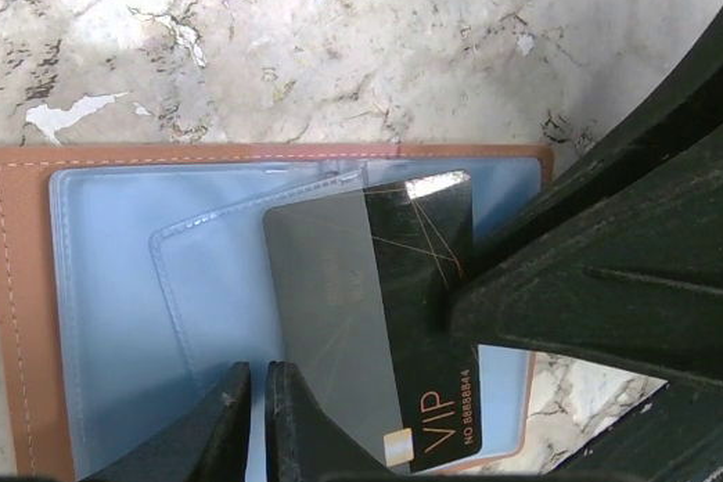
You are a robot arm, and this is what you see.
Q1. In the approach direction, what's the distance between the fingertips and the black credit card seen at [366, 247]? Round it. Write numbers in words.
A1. three centimetres

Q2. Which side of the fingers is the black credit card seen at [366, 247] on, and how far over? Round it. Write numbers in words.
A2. right: three centimetres

